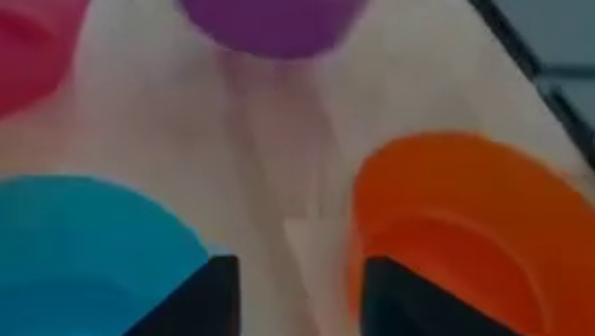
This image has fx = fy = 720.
Out of the surface at column 5, row 253 and the surface at column 96, row 138, the one further from the camera is the surface at column 96, row 138.
Out of the surface at column 470, row 273 and the blue bowl seen at column 12, row 310, the one further from the camera is the surface at column 470, row 273.
Out of the surface at column 242, row 235 and the surface at column 585, row 14, the one further from the camera is the surface at column 585, row 14.
Out of the surface at column 171, row 226 and the surface at column 257, row 217, the one further from the camera is the surface at column 257, row 217.
In the real scene, the blue bowl seen at column 12, row 310 and the surface at column 470, row 273 are separated by 203 millimeters, point to point.
